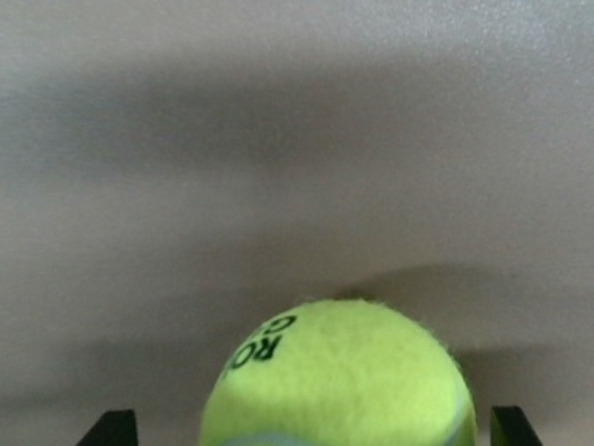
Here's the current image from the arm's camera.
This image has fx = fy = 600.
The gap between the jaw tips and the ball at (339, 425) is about 41 millimetres.
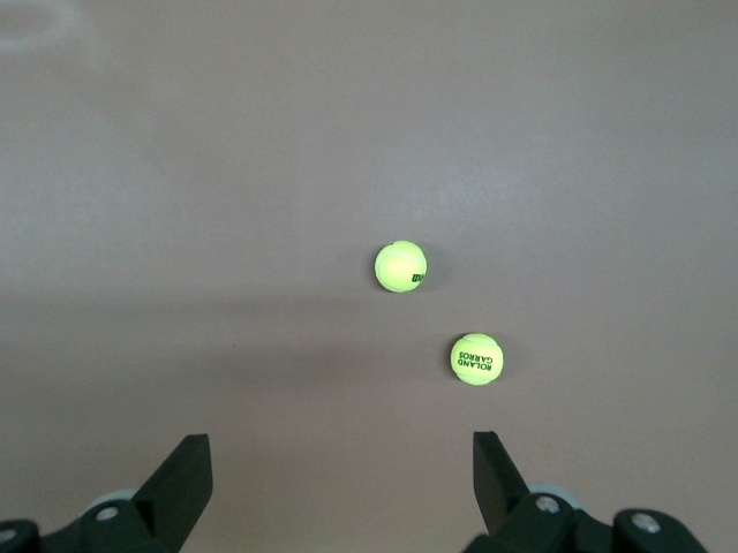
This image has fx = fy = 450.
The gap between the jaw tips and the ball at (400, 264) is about 412 millimetres.
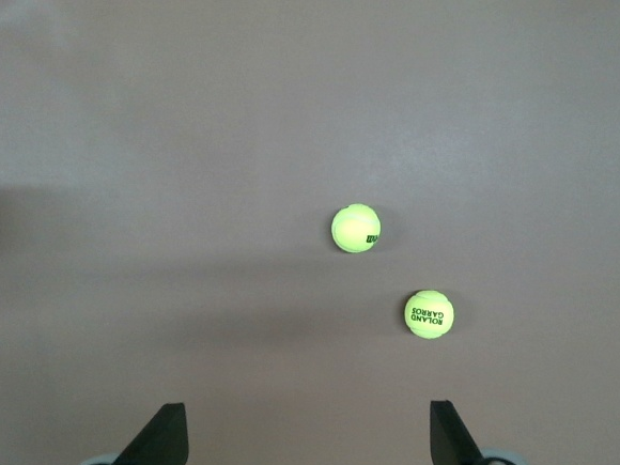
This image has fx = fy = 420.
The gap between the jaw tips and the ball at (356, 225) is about 406 millimetres.
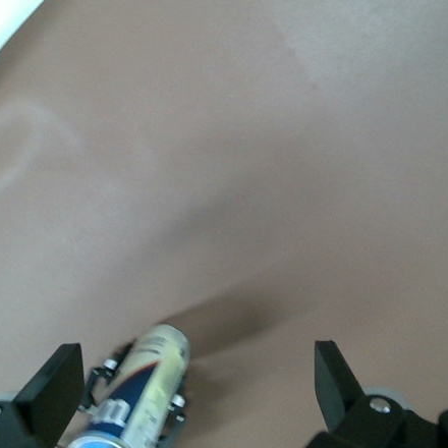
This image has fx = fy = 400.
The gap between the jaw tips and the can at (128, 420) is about 290 millimetres.
